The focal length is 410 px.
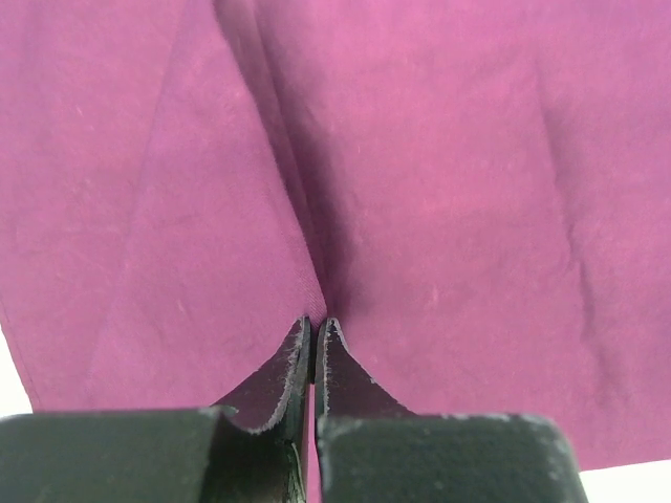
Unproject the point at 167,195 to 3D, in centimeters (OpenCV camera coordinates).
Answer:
(-8.1, -2.7, 18.7)

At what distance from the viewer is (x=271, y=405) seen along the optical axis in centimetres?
7.5

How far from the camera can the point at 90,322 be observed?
205 mm

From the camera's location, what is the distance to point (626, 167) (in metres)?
0.172

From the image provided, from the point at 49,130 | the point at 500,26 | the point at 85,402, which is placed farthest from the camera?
the point at 85,402

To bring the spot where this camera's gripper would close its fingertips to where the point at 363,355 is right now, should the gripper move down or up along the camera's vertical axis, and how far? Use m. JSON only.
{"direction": "down", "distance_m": 0.024}

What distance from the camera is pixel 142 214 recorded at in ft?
0.627

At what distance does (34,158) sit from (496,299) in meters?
0.224

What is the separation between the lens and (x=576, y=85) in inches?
6.54

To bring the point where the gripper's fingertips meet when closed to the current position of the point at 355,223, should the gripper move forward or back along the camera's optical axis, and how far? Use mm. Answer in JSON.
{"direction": "forward", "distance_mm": 35}

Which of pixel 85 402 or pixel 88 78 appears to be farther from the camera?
pixel 85 402

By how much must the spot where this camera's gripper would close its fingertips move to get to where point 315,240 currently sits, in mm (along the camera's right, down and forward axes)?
(-4, -31, 38)

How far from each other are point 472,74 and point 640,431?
185 mm

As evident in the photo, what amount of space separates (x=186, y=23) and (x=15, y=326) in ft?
0.569

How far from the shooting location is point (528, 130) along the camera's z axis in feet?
0.565

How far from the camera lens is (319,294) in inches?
7.47

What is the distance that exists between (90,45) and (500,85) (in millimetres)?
178

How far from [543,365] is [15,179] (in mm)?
265

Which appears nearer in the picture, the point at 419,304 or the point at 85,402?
the point at 419,304

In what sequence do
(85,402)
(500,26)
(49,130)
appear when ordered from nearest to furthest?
1. (500,26)
2. (49,130)
3. (85,402)

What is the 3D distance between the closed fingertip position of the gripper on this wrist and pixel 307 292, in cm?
4.2

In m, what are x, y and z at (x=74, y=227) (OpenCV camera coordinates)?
(-0.129, -0.013, 0.196)

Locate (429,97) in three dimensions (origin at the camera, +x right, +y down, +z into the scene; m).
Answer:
(0.037, -0.066, 0.171)

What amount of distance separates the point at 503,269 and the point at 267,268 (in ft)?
0.350

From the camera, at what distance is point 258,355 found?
19.6 centimetres

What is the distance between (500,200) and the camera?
0.577 ft
